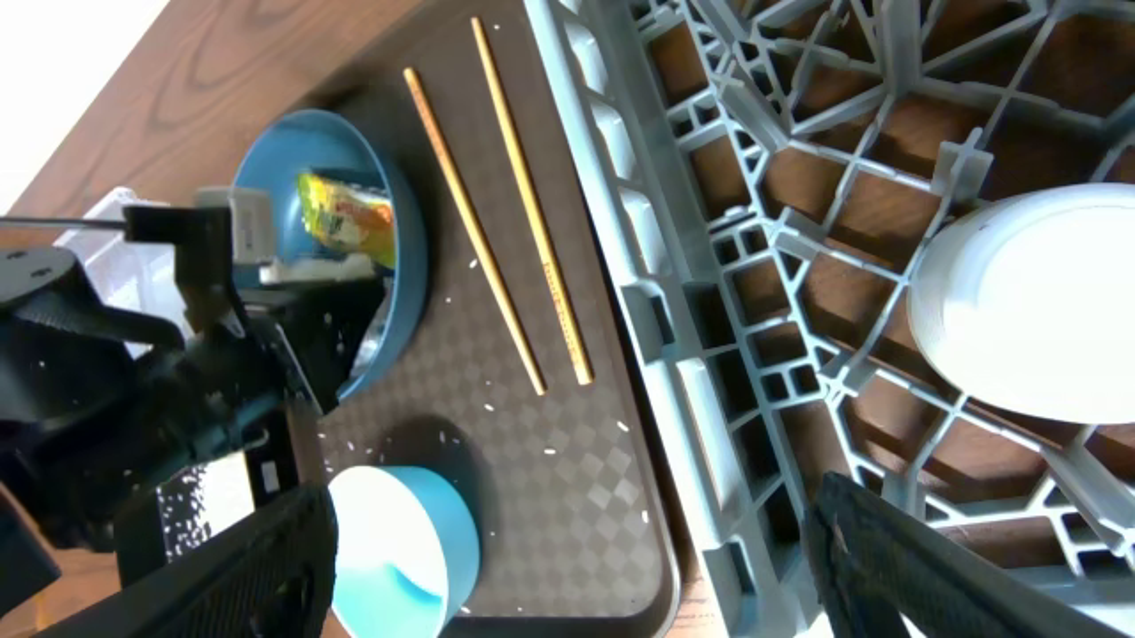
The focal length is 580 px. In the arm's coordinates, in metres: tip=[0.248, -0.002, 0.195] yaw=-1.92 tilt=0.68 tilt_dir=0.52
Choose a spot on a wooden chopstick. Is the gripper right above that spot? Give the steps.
Wooden chopstick: at (474, 231)
Where the gripper would land: (788, 391)
Offset right in the picture ≈ -0.188 m
Offset up in the picture ≈ 0.086 m
Picture right, in the arm's axes = (cos(yaw), sin(yaw)) = (cos(-1.92), sin(-1.92)) = (-0.342, -0.940)
Picture up, in the arm's axes = (-sin(yaw), cos(yaw)) = (0.940, -0.342)
Move = offset right × picture right + offset up × picture up = -0.188 × (-0.342, -0.940) + 0.086 × (0.940, -0.342) = (0.145, 0.147) m
New position = tip + move = (0.248, -0.002) + (0.145, 0.147) = (0.393, 0.145) m
Distance to move = √(0.145² + 0.147²) = 0.206 m
Lined up (within 0.02 m)? 0.206 ≥ 0.02, so no
